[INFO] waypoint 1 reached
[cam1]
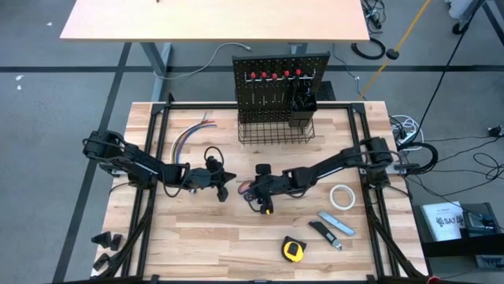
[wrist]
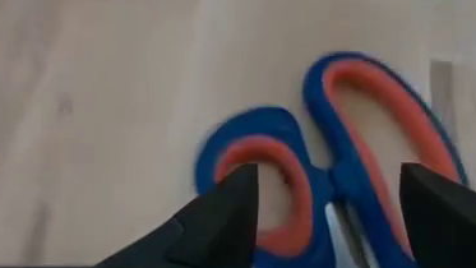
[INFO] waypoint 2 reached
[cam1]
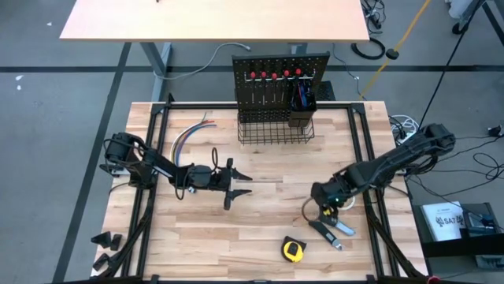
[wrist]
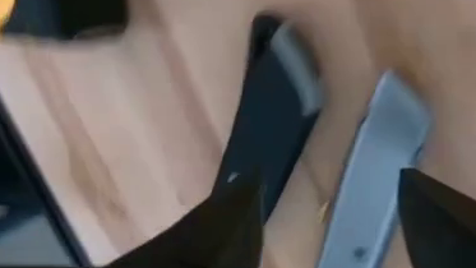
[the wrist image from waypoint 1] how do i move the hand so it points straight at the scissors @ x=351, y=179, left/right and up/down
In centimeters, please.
0.9 to the right, 1.1 down
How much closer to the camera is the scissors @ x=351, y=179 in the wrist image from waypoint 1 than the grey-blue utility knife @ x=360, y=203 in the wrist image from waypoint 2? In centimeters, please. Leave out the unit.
3.6
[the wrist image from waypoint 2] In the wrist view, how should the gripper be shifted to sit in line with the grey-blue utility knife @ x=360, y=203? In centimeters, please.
1.8 to the right, 3.8 down
